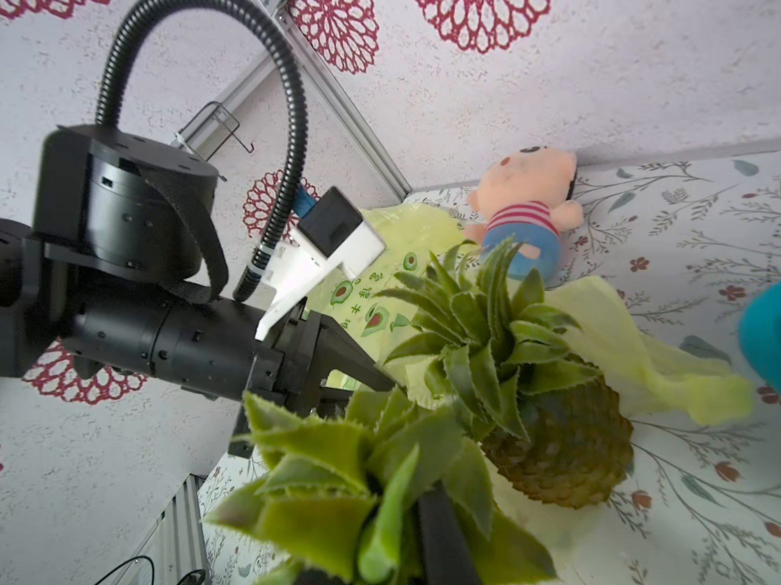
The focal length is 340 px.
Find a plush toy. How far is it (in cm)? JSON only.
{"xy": [519, 198], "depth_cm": 38.7}
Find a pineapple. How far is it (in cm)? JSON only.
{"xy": [536, 404], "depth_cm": 18.1}
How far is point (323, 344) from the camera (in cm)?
20.2
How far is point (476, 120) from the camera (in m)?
0.553
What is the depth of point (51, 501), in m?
0.557
